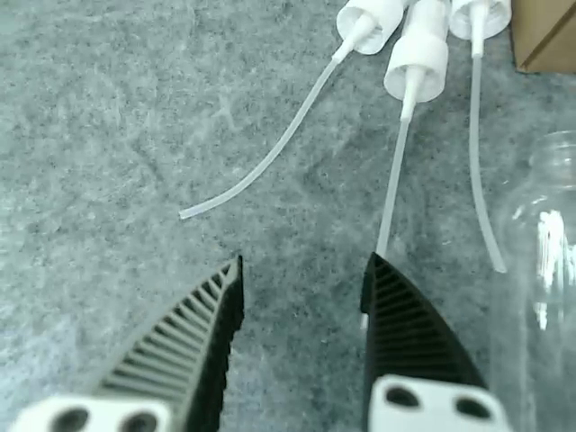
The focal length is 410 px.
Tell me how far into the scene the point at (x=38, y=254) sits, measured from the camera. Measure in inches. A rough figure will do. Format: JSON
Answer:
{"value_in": 7}
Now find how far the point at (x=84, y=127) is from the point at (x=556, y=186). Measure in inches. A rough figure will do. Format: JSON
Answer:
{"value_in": 8}
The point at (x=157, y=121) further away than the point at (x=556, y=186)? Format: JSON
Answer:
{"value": true}
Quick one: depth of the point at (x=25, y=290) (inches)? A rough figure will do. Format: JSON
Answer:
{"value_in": 7}
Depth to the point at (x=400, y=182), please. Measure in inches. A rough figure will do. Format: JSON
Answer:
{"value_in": 7}
